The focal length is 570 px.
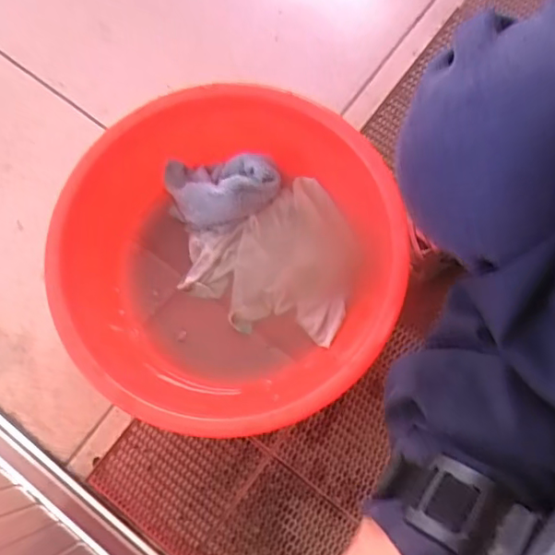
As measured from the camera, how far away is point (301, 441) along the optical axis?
0.639m

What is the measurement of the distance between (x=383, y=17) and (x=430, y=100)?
62.3 centimetres

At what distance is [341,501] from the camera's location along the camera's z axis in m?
0.629

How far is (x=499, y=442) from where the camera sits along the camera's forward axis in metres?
0.256

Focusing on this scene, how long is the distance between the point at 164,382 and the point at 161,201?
23.5 cm

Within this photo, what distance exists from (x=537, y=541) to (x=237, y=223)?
478mm

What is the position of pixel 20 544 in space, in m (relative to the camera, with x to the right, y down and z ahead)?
(-0.217, 0.225, 0.478)

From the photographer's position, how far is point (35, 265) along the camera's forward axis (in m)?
0.711

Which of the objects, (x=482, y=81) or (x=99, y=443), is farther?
(x=99, y=443)

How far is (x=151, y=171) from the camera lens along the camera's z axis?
26.48 inches

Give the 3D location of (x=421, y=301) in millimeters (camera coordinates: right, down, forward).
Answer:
(166, 28, 652)

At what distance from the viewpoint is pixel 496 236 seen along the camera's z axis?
0.815ft

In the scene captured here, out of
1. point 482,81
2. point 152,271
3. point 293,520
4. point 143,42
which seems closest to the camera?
point 482,81

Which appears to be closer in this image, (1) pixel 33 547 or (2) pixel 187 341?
(1) pixel 33 547

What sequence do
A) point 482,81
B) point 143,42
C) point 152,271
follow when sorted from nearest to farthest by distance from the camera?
point 482,81, point 152,271, point 143,42

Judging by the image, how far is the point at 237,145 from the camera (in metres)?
0.669

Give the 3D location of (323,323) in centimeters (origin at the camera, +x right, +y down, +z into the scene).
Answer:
(5.2, 5.2, 64.9)

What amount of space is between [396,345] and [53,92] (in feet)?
1.835

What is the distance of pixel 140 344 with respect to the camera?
63.3cm

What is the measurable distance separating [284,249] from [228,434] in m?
0.227

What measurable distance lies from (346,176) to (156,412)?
0.318m

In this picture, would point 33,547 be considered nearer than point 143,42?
Yes

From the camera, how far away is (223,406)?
597mm
